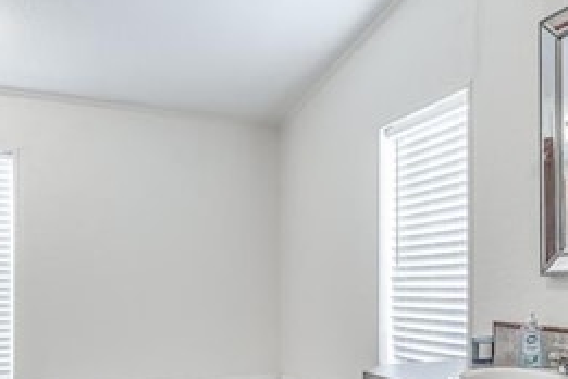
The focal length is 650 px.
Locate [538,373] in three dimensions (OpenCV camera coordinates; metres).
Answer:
(0.75, 0.54, 1.79)

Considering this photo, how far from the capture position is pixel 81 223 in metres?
4.54

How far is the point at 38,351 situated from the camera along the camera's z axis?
435 cm

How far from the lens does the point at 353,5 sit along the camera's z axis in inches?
127

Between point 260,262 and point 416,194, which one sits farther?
point 260,262

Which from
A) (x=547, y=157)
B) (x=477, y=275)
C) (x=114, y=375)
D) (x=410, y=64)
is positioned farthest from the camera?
(x=114, y=375)

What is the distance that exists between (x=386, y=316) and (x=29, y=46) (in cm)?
231

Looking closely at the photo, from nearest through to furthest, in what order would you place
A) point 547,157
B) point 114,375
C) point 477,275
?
point 547,157
point 477,275
point 114,375

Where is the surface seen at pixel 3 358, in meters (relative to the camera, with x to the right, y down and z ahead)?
(-1.64, 1.05, 4.35)

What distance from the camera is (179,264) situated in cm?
468

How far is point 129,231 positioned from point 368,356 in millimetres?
1975

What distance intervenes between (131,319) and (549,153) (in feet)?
10.7

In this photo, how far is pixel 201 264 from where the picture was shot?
4725mm

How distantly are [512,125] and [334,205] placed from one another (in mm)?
1751

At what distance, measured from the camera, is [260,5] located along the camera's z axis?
10.8ft

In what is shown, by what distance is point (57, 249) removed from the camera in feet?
14.7

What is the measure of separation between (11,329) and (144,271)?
0.82 m

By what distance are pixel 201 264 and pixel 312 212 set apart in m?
0.95

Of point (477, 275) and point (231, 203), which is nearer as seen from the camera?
point (477, 275)

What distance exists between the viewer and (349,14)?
10.9 feet

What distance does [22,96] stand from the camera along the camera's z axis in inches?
179

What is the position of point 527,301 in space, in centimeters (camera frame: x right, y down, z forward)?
(83, 38, 210)
